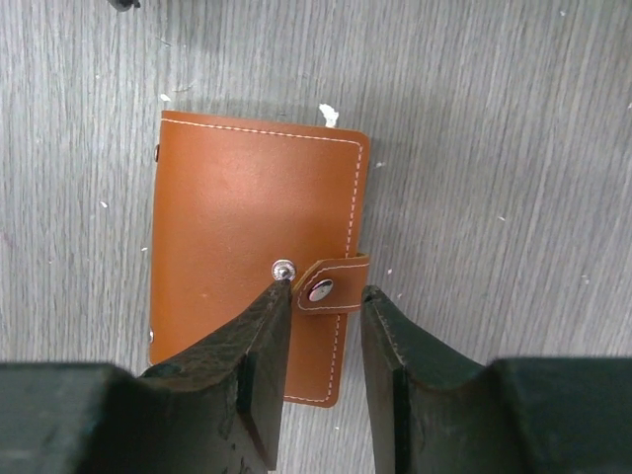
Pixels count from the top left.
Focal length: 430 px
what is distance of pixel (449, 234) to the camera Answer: around 176mm
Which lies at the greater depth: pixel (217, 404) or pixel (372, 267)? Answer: pixel (372, 267)
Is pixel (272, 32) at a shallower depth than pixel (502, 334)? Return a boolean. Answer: true
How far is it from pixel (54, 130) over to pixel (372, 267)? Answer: around 137mm
